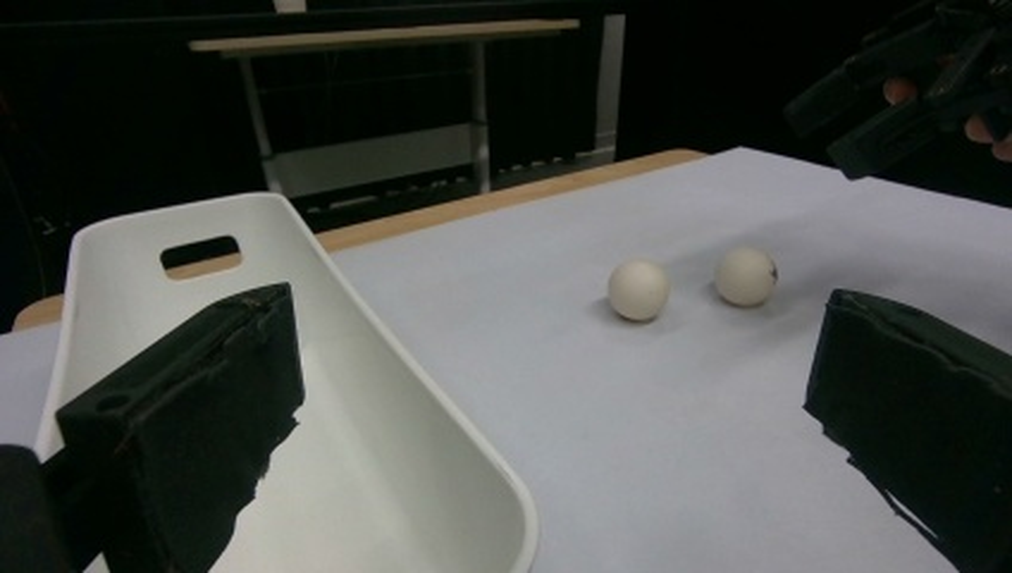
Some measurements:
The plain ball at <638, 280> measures 3.7 cm across.
